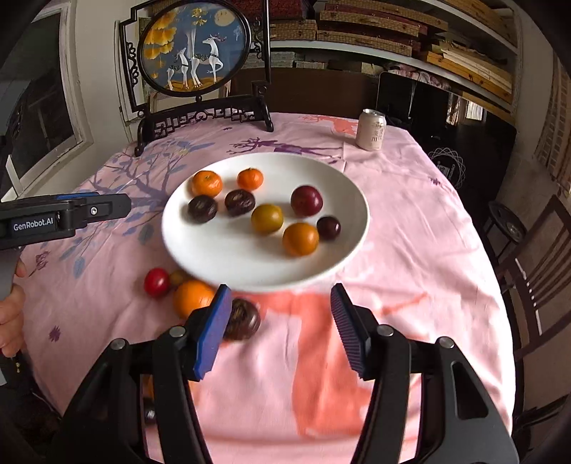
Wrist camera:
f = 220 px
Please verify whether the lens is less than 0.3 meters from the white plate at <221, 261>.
yes
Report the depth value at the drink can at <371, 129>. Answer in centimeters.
42 centimeters
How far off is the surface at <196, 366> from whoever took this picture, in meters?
0.06 meters
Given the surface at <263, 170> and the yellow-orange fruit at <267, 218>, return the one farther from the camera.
the surface at <263, 170>
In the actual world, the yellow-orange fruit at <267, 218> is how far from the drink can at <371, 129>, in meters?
0.35 meters
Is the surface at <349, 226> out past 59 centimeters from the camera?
no
